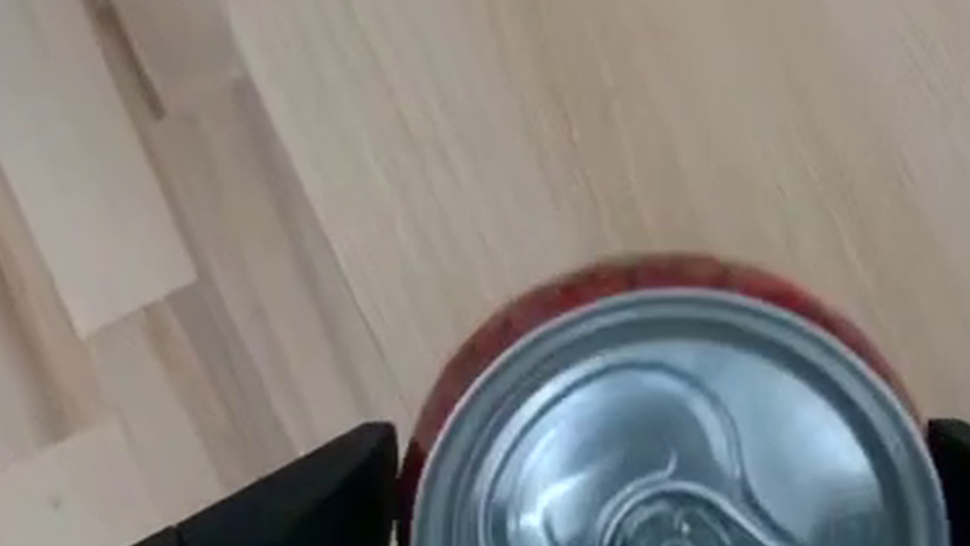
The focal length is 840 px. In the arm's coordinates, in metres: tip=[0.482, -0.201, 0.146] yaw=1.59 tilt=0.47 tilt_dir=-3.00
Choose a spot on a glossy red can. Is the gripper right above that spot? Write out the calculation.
Glossy red can: pixel (659, 523)
Where the gripper would land: (668, 447)
Gap right in the image ~ -0.002 m
Gap up in the image ~ -0.006 m
Image right, in the arm's axes = (cos(yaw), sin(yaw)) = (cos(1.59), sin(1.59)) = (-0.019, 1.000)
Image up, in the arm's axes = (-sin(yaw), cos(yaw)) = (-1.000, -0.019)
Move = gap right * image right + gap up * image up = -0.002 * (-0.019, 1.000) + (-0.006) * (-1.000, -0.019) = (0.006, -0.002) m
New position = tip + move = (0.482, -0.201) + (0.006, -0.002) = (0.488, -0.203) m
Distance to move = sqrt(0.006**2 + (-0.002)**2) = 0.006 m
Lined up (within 0.02 m)? 0.006 < 0.02, so yes
